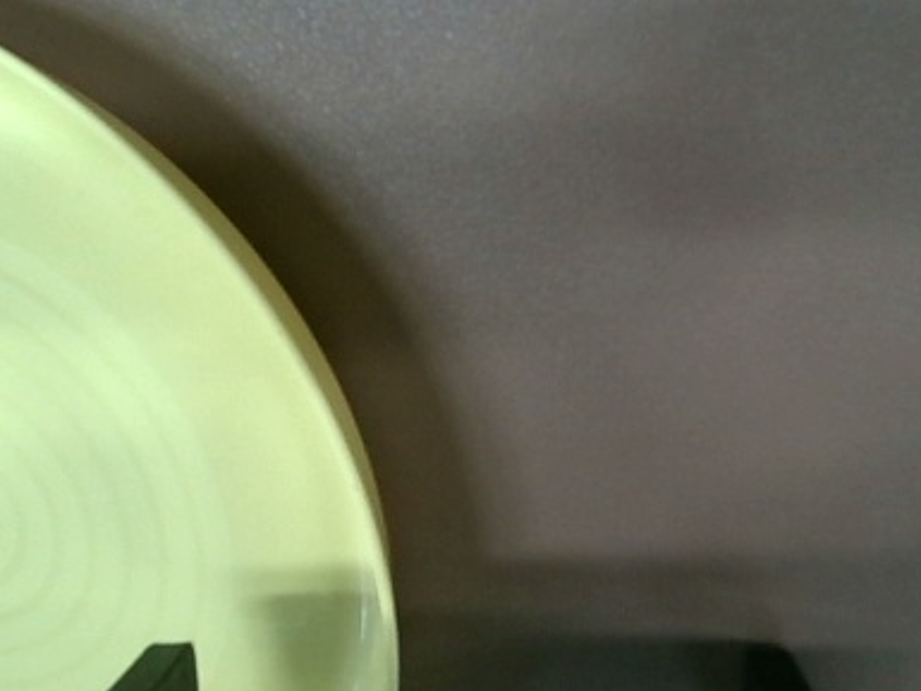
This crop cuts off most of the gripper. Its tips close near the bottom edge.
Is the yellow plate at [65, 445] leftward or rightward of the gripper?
My answer: left.
